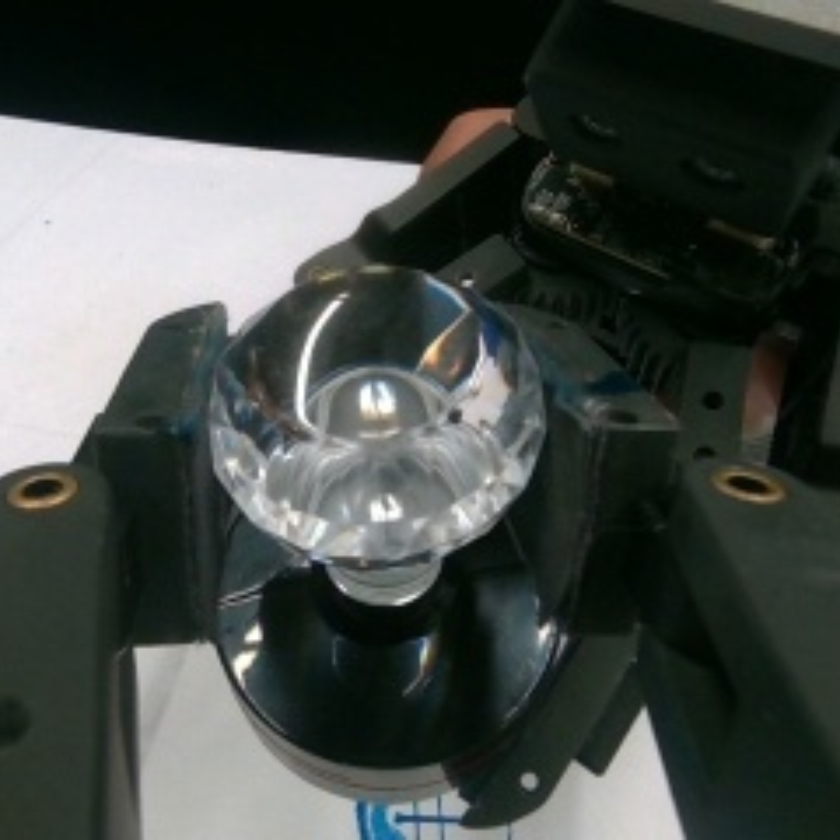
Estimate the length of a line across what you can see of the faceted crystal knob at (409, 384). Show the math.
True size ≈ 3.4 cm
Edge pixels: (267, 527), (487, 306)
Apparent size = √((487 - 267)² + (527 - 306)²) = 312 px
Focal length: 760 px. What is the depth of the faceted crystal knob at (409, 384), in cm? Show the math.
Depth = focal length · true size / apparent size = 760 · 3.4 / 312 = 8.3 cm
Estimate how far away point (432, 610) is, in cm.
9.9
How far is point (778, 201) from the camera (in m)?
0.107
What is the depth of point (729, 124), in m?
0.100
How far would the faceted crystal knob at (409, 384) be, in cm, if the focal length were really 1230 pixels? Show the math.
Depth = focal length · true size / apparent size = 1230 · 3.4 / 312 = 13.4 cm
